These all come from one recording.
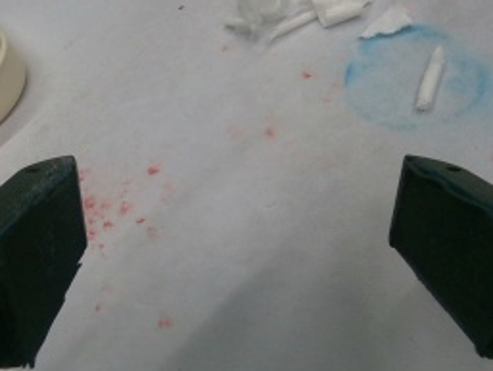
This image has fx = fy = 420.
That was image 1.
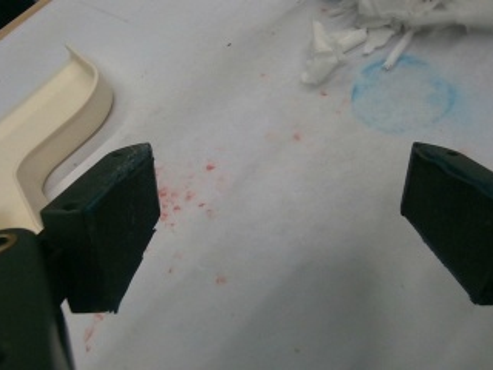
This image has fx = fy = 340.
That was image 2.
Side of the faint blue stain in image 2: right.
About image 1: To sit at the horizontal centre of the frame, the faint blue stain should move left.
